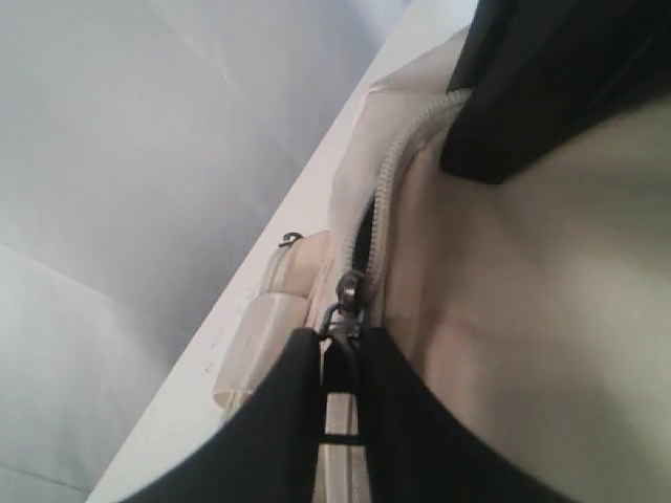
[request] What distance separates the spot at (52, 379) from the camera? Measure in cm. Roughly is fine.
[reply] About 48 cm
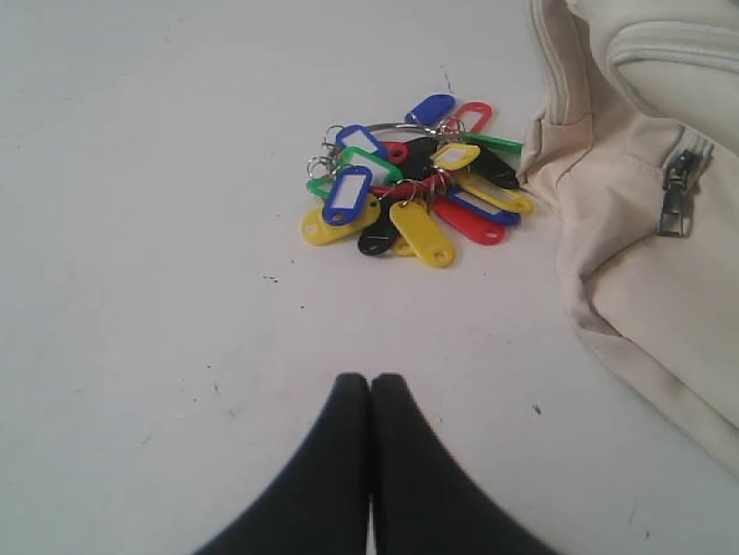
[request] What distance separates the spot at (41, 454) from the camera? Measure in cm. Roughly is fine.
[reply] About 26 cm
